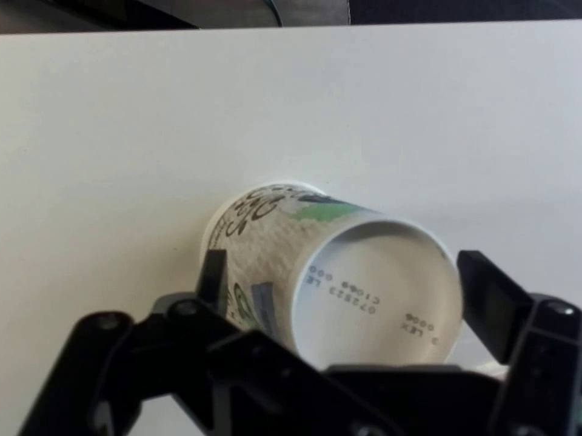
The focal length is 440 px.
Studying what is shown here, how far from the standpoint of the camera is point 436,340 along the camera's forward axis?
0.171 m

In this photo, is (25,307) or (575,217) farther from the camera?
(575,217)

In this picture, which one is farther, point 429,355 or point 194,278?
point 194,278

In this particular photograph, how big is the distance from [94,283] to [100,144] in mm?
77

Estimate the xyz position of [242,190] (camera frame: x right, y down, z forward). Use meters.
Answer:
(-0.029, -0.016, 0.259)

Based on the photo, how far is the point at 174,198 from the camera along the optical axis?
0.248m

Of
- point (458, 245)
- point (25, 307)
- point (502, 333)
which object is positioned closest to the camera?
point (502, 333)

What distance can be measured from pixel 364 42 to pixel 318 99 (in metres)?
0.046

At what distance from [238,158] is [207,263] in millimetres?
127

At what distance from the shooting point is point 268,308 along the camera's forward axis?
16.6 centimetres

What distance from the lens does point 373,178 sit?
28.5cm

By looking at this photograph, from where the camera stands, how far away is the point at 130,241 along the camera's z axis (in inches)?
9.54

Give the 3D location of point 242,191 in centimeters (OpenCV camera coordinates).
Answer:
(-2.9, -1.6, 25.9)

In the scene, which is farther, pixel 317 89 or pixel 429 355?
pixel 317 89

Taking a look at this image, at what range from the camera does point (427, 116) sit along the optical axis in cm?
29.3

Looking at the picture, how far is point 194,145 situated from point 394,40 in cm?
14.1

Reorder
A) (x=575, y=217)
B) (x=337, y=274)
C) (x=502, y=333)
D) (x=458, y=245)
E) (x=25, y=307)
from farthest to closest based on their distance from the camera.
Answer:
(x=575, y=217)
(x=458, y=245)
(x=25, y=307)
(x=337, y=274)
(x=502, y=333)

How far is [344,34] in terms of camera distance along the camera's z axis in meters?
0.272

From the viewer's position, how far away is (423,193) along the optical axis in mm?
296

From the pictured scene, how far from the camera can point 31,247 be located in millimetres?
227

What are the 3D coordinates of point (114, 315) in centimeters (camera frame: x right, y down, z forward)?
(-4.4, 2.4, 10.7)

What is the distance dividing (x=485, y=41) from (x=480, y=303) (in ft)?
0.721

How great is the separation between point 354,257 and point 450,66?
19.0 cm
